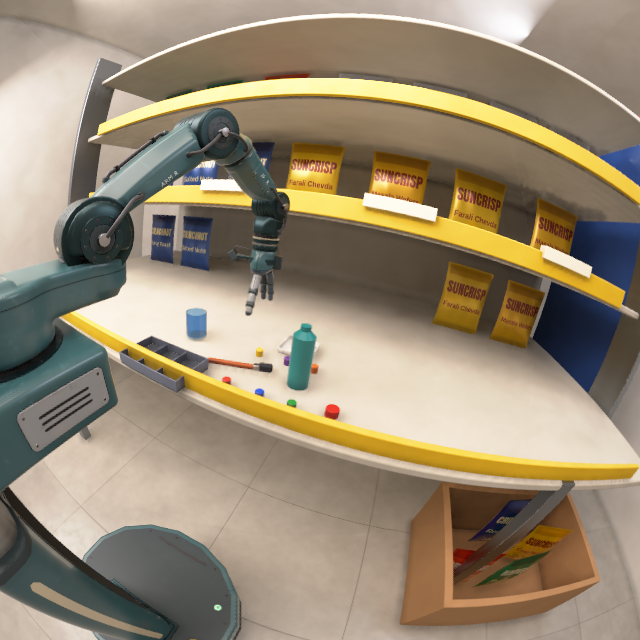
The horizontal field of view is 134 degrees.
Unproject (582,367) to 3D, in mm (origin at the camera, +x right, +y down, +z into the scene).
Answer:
(1455, 263, 1008)

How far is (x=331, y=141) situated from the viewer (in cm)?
119.3

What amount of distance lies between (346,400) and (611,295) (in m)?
1.033

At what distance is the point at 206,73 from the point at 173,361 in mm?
1601

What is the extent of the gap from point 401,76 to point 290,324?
4.329ft

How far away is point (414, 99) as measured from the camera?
2.008 ft

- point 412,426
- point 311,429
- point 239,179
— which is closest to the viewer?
point 239,179

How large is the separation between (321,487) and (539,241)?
163.3 cm

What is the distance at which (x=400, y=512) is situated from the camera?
107.5 cm

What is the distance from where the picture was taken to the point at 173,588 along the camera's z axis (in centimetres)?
43.6

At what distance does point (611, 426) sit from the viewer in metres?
0.576

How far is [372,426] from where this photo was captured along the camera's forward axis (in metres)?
0.577

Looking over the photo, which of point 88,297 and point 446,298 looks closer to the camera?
point 88,297

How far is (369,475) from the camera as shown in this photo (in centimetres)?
129.7

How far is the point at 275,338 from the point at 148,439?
103.5 cm

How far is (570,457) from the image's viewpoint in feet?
1.529

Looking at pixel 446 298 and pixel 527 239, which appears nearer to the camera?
pixel 446 298

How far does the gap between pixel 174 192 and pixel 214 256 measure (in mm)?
1281

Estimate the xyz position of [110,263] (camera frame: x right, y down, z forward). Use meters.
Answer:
(-0.252, -0.068, 0.258)

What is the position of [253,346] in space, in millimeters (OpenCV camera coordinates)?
(-208, 83, 837)

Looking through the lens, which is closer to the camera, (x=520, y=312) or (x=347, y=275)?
(x=520, y=312)

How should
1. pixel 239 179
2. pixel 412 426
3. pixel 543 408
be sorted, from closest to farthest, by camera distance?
pixel 239 179
pixel 412 426
pixel 543 408

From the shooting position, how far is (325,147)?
46.23 inches
